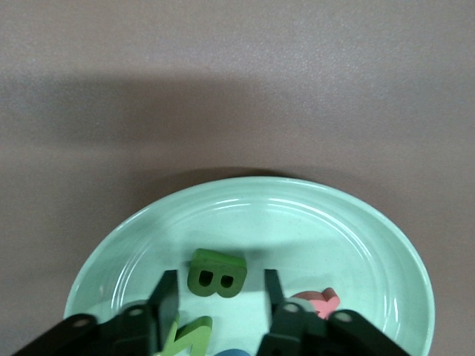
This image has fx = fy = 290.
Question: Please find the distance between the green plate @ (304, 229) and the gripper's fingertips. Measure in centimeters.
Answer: 5.7 centimeters

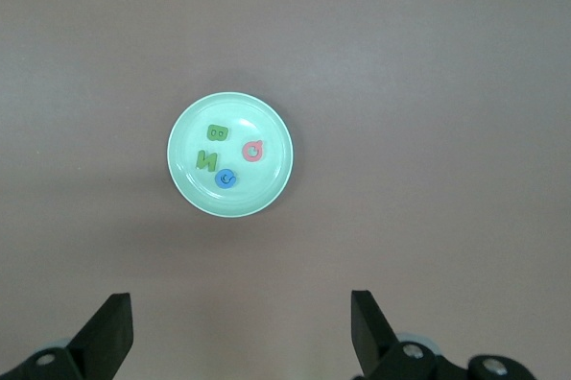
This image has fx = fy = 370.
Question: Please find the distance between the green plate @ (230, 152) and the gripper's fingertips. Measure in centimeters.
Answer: 44.9 centimeters

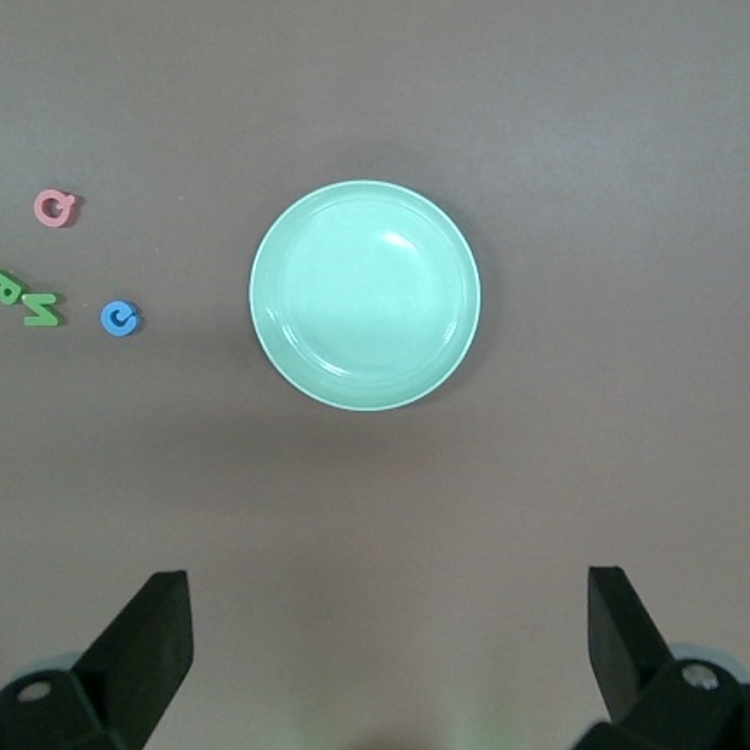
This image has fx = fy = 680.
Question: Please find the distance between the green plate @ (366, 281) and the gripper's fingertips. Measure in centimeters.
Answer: 44.7 centimeters

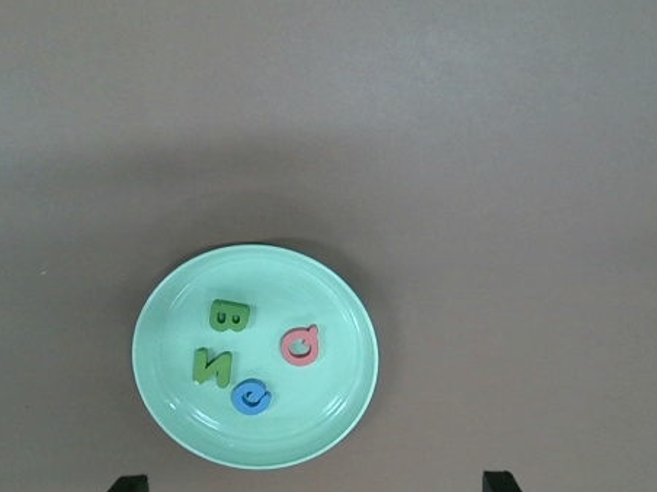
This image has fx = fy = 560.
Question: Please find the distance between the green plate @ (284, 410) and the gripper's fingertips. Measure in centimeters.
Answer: 33.6 centimeters

